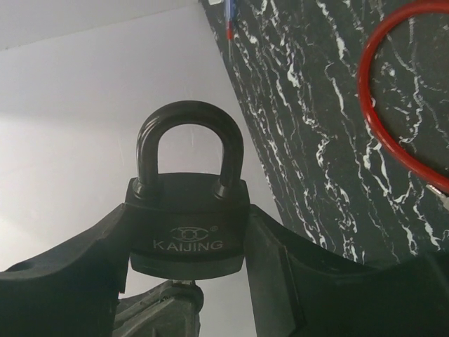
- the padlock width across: 5.4 cm
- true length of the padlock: 8.0 cm
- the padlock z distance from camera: 13.1 cm
